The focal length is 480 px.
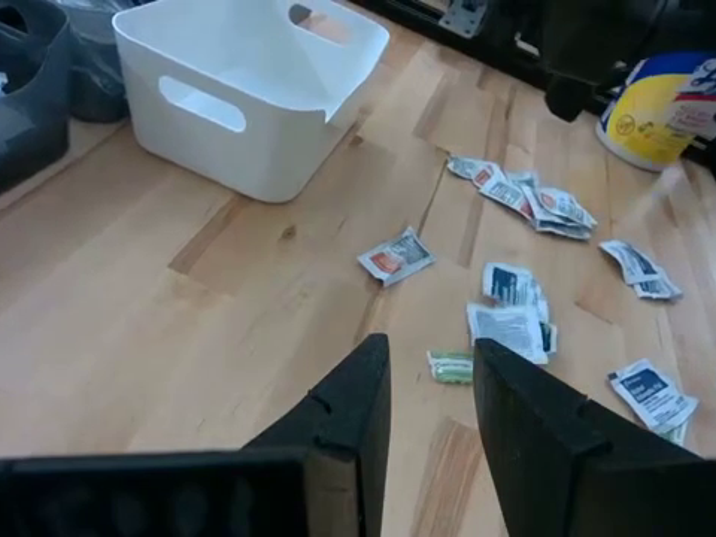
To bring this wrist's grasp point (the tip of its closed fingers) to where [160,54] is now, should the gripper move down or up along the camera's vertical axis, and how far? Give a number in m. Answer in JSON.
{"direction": "up", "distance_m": 0.152}

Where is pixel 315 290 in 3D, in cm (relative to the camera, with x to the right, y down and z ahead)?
(-2.7, 1.4, 32.2)

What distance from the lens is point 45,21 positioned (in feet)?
1.024

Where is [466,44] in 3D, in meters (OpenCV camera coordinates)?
(0.157, -0.324, 0.689)

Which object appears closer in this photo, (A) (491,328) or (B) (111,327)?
(B) (111,327)

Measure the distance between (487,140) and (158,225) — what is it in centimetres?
35.5

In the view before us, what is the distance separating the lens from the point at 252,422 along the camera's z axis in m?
0.254

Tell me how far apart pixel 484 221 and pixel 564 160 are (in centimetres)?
19.9

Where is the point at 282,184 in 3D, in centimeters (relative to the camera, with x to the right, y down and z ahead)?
(-5.4, -6.1, 35.8)

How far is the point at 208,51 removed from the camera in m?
0.431

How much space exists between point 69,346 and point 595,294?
37.7 cm

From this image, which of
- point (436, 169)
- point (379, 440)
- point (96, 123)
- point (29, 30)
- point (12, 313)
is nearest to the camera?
point (379, 440)

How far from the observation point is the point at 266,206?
1.189 feet

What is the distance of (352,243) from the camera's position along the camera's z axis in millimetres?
361

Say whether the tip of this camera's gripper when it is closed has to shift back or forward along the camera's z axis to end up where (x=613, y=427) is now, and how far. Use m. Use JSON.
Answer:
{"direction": "back", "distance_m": 0.045}

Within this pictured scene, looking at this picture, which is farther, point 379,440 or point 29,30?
point 29,30

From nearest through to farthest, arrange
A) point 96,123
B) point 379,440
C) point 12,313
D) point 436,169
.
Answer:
1. point 379,440
2. point 12,313
3. point 96,123
4. point 436,169

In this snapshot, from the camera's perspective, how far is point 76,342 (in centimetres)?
25.9

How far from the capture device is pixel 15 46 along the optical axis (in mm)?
328

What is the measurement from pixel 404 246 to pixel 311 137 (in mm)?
105

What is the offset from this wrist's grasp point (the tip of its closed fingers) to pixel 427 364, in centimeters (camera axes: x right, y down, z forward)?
(2.6, 4.1, 19.7)

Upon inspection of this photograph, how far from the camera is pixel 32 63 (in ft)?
1.074

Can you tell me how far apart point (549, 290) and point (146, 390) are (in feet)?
0.979

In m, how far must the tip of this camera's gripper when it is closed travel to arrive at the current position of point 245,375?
0.185

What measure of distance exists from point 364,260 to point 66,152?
0.217 meters

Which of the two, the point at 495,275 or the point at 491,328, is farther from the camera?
the point at 495,275

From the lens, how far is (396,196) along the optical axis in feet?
1.353
